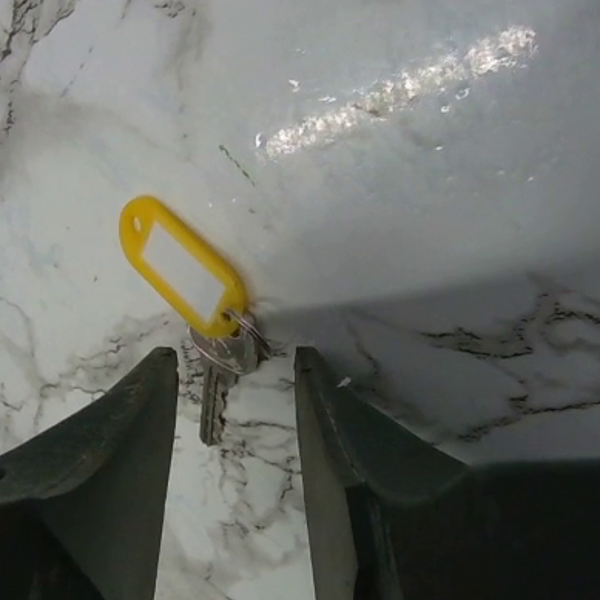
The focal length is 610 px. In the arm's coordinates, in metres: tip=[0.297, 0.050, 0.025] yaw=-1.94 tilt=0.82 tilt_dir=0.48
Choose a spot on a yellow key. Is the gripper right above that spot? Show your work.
Yellow key: pixel (184, 269)
Where the gripper would land: (266, 341)
Error right in the picture ≈ -0.027 m
Error up in the picture ≈ 0.014 m
Picture right, in the arm's axes = (cos(yaw), sin(yaw)) = (cos(-1.94), sin(-1.94)) = (-0.361, -0.933)
Picture up, in the arm's axes = (-sin(yaw), cos(yaw)) = (0.933, -0.361)
Move = error right * picture right + error up * picture up = -0.027 * (-0.361, -0.933) + 0.014 * (0.933, -0.361) = (0.023, 0.020) m
New position = tip + move = (0.297, 0.050) + (0.023, 0.020) = (0.320, 0.070) m
Length of the move = sqrt(0.023^2 + 0.020^2) = 0.030 m
Lined up (within 0.02 m)? 0.030 >= 0.02, so no
